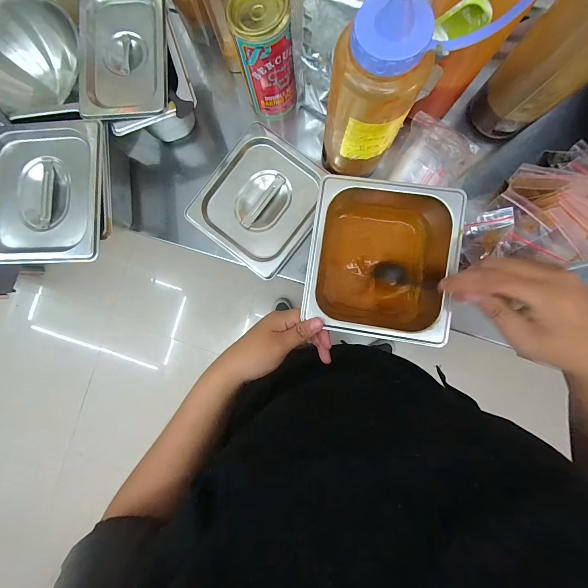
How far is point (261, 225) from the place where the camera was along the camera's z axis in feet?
1.434

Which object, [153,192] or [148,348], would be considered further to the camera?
[148,348]

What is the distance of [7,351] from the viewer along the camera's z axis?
119.9 centimetres

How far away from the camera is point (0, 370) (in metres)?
1.142

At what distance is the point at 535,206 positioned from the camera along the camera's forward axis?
1.172ft

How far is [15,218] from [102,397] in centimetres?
146.7

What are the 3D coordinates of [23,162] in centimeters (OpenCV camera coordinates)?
(-34.3, -16.7, 35.6)

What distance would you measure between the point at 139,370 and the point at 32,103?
5.175 feet

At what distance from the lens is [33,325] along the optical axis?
1.288 meters

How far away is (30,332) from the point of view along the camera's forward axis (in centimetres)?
127.9

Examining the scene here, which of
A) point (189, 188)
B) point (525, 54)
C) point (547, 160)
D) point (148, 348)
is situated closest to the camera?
point (525, 54)

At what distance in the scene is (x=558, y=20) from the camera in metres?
0.275

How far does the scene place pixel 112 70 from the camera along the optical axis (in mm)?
348

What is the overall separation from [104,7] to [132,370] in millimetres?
1719

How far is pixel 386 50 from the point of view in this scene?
0.219 m

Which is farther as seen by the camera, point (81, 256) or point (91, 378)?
point (91, 378)

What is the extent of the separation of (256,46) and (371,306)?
1.123 feet

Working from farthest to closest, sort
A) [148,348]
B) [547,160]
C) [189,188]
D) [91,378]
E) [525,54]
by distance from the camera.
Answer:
1. [148,348]
2. [91,378]
3. [189,188]
4. [547,160]
5. [525,54]

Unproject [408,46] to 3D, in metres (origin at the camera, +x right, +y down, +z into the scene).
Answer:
(0.086, -0.186, 0.217)

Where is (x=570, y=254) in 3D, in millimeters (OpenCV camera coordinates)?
(316, -48, 360)

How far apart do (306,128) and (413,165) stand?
0.627ft

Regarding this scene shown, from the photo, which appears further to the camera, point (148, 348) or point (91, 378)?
point (148, 348)

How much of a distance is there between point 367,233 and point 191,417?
12.36 inches
